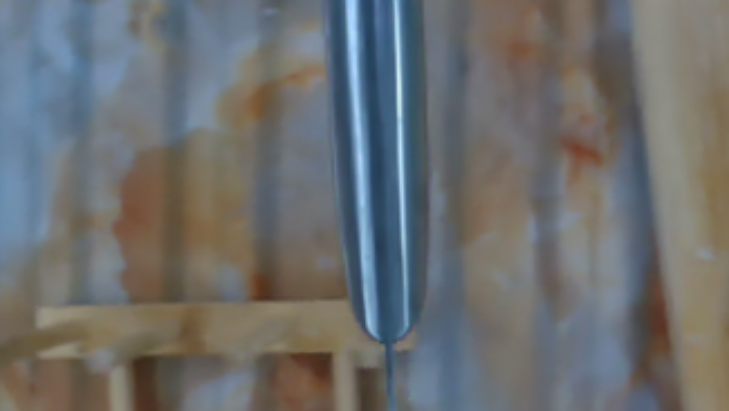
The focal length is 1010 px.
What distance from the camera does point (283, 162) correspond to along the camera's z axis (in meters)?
0.435

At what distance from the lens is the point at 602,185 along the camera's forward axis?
426 mm

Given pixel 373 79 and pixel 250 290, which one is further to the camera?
pixel 250 290

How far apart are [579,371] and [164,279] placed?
0.182 meters

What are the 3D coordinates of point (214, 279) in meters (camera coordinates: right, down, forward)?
(-0.064, 0.032, 0.436)

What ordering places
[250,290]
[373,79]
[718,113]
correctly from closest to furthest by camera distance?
[373,79]
[718,113]
[250,290]

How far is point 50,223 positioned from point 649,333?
26.0 centimetres

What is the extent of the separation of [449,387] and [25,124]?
0.699 ft

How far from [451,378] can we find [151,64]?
0.607 feet

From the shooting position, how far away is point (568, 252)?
0.426m

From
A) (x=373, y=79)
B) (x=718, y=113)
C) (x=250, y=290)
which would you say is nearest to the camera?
(x=373, y=79)

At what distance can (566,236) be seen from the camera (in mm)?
426

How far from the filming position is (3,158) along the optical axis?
1.457 feet

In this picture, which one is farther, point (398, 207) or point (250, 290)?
point (250, 290)

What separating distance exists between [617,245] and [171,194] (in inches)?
7.53

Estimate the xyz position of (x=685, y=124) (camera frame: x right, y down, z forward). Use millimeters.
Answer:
(129, -33, 408)

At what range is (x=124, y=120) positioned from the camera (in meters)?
0.441

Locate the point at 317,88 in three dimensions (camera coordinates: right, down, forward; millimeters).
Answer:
(-20, -49, 435)

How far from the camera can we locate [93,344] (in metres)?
0.424

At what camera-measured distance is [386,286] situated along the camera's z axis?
169mm

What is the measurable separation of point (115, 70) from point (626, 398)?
258 millimetres

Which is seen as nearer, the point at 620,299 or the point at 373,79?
the point at 373,79

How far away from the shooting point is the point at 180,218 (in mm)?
438
